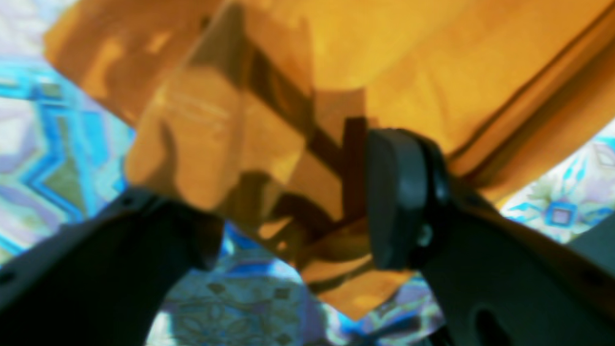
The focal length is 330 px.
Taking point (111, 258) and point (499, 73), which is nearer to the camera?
point (111, 258)

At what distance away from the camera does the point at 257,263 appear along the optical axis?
6.27 inches

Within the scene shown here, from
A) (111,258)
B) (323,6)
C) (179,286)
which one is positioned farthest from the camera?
(179,286)

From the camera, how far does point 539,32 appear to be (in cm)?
12.8

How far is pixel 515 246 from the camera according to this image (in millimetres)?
63

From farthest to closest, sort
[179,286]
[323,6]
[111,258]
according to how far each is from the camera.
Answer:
1. [179,286]
2. [323,6]
3. [111,258]

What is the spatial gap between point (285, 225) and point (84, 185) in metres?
0.083

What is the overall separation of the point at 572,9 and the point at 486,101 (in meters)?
0.047

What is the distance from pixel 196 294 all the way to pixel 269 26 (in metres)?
0.129

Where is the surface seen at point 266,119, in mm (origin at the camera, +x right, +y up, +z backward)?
(-14, 19, -118)

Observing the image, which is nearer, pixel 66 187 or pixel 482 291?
pixel 482 291

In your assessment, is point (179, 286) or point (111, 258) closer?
point (111, 258)

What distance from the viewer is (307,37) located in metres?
0.111

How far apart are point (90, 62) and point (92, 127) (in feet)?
0.102

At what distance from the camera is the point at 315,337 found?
0.183m

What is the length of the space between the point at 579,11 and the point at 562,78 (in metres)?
0.026

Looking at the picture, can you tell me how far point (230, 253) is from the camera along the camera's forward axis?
156mm

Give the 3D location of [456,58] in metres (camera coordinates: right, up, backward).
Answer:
(0.055, 0.042, -0.122)

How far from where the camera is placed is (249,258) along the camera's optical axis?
158 millimetres

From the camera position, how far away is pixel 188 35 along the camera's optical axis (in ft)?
0.344

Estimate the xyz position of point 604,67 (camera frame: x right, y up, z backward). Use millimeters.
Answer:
(112, 40, -123)

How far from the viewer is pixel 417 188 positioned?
8.1cm

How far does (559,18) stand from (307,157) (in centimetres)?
11.3
